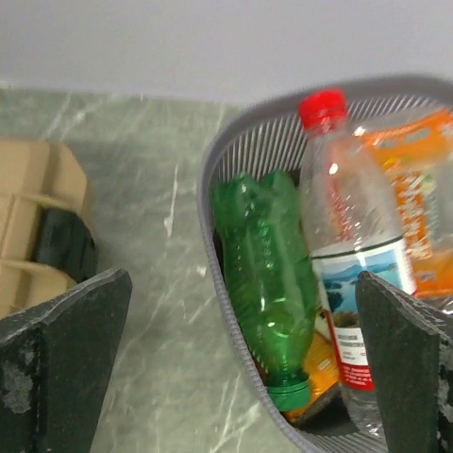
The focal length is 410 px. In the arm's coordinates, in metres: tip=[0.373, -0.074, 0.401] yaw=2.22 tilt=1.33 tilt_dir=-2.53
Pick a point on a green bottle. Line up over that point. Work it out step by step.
Green bottle: at (269, 276)
Where the gripper would land: (222, 325)
Offset right in the image ≈ 0.030 m
Offset up in the image ≈ 0.038 m
Image right, in the arm's axes = (cos(yaw), sin(yaw)) = (cos(2.22), sin(2.22)) = (-0.605, 0.797)
Image up, in the arm's axes = (-sin(yaw), cos(yaw)) = (-0.797, -0.605)
Move = offset right × image right + offset up × image up = 0.030 × (-0.605, 0.797) + 0.038 × (-0.797, -0.605) = (-0.048, 0.001) m
Target = tip + move = (0.373, -0.074) + (-0.048, 0.001) = (0.325, -0.073) m
Distance to move = √((-0.048)² + 0.001²) = 0.048 m
Lined up to begin with (within 0.02 m)? 0.048 ≥ 0.02, so no
